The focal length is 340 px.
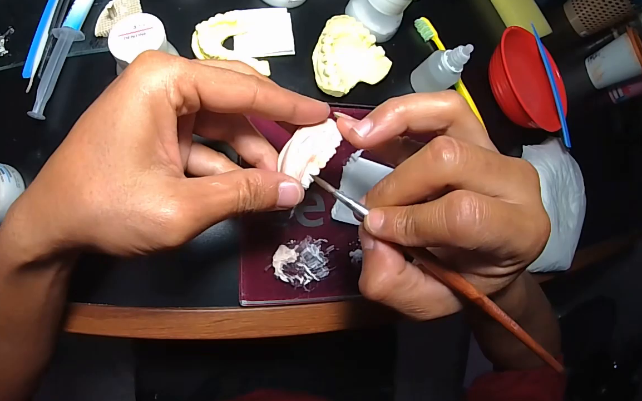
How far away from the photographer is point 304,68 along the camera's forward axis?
260 millimetres

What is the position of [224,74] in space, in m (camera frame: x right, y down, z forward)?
(-0.039, -0.053, 0.131)

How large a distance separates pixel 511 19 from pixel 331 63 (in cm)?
27.3

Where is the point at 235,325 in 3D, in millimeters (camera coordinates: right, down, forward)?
(-58, 90, 228)

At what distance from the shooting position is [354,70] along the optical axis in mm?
265

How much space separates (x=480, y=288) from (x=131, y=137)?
0.542 feet

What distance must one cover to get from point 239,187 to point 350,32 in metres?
0.185

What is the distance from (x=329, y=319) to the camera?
248mm

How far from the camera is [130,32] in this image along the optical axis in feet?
0.549

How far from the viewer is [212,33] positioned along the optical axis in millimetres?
229

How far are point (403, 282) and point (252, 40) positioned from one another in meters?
0.213

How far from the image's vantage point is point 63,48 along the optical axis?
190 mm

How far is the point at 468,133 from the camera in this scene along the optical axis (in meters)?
0.143

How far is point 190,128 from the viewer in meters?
0.162

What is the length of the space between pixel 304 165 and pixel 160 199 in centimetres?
7.5

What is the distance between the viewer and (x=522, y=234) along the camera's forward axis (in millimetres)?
121

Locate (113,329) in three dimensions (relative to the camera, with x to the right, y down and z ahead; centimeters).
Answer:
(-14.3, 9.6, 20.0)
